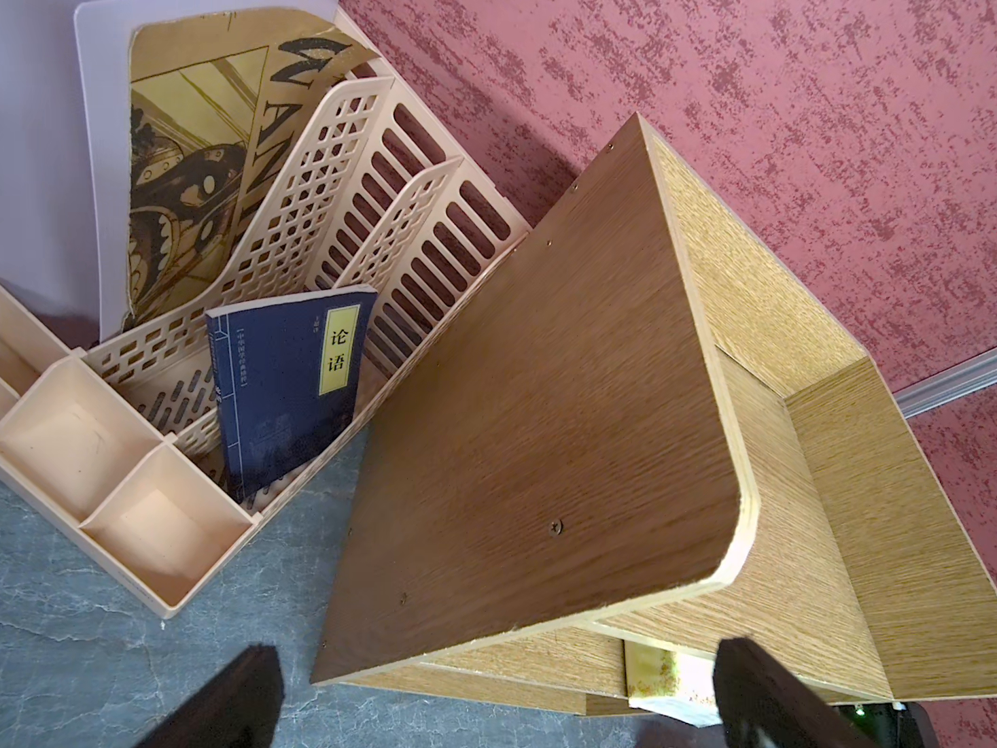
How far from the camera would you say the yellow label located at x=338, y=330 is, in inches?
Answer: Approximately 15.6 inches.
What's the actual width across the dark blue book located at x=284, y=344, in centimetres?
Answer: 12.8 centimetres wide.
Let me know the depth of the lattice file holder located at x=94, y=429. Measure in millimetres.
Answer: 352 millimetres from the camera.
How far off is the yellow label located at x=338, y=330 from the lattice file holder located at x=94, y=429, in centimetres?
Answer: About 19.5 centimetres, straight-line.
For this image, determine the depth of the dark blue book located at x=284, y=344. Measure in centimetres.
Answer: 36.3 centimetres from the camera.
